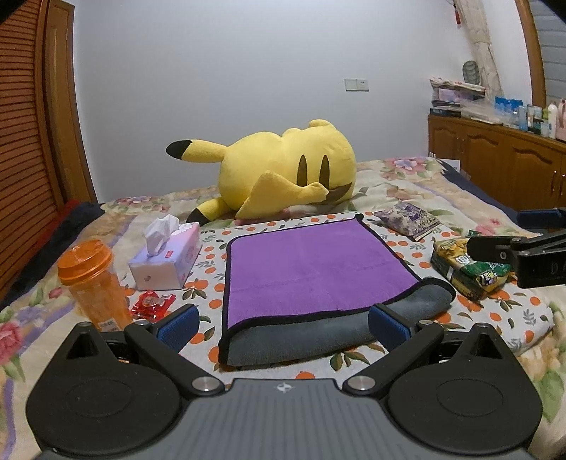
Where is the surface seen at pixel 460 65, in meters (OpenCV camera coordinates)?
(1.439, -1.486, 1.416)

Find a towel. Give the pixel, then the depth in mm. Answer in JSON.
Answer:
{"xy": [311, 269], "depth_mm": 425}

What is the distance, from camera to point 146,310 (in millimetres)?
351

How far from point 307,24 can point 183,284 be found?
177.5 centimetres

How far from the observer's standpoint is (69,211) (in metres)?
0.660

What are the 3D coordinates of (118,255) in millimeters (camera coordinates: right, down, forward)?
(-406, 24, 549)

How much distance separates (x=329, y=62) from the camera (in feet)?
4.666

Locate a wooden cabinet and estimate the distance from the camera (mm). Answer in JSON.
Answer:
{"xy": [502, 159], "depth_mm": 1023}

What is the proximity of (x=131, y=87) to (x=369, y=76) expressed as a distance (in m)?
1.629

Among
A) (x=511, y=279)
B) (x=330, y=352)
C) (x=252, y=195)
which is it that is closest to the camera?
(x=330, y=352)

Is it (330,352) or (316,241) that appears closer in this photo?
(330,352)

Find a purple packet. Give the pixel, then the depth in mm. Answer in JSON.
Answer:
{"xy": [410, 219], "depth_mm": 508}

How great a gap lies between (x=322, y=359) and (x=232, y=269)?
0.768 feet

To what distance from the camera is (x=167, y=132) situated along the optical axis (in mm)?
1507

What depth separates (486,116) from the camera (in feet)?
3.499

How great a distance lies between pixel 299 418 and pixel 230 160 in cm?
67.1

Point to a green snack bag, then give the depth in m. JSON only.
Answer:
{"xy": [467, 269], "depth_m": 0.319}

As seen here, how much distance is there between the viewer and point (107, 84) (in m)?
1.250

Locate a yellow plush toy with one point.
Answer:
[283, 173]

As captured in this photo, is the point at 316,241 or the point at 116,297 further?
the point at 316,241

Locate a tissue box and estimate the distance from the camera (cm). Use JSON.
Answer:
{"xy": [166, 258], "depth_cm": 39.0}

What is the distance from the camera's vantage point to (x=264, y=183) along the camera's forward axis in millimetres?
584

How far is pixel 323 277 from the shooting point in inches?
15.89
